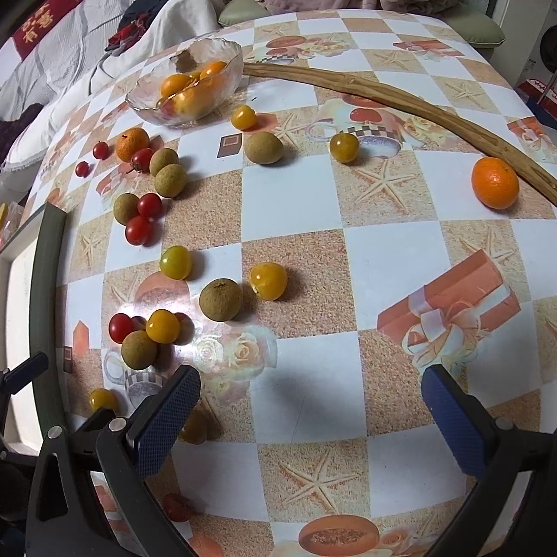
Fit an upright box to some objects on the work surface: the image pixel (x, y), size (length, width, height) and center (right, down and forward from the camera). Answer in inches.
1. red cherry tomato: [120, 325], [0.8, 0.6, 0.7], [-4.4, 1.4, 6.5] in
2. red cherry tomato: [138, 230], [0.8, 0.7, 0.7], [-4.2, -1.4, 7.2] in

